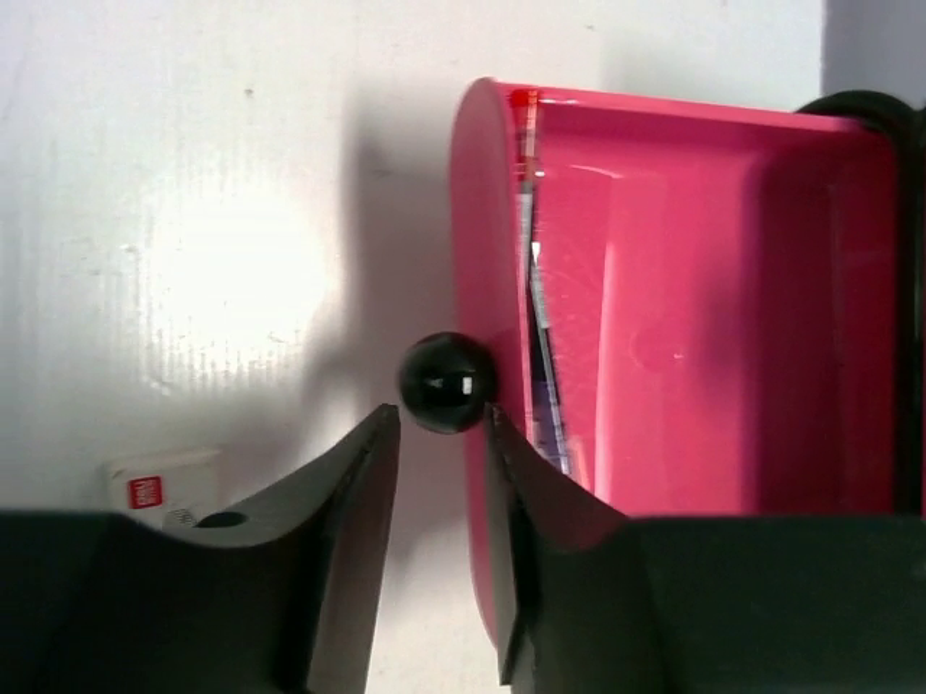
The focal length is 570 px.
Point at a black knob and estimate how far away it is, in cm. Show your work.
Location: (449, 382)
Endpoints: (436, 333), (460, 432)
Span in pixels = √((460 − 436)² + (432 − 333)²) = 102 px
True span ≈ 2.9 cm
Distance from the camera = focal length × true span ÷ span in pixels = 570 × 2.9 ÷ 102 = 16.2 cm
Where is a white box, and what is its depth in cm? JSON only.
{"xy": [168, 490], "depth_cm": 16.0}
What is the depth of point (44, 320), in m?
0.15
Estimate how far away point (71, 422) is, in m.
0.16
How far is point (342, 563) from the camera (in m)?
0.09
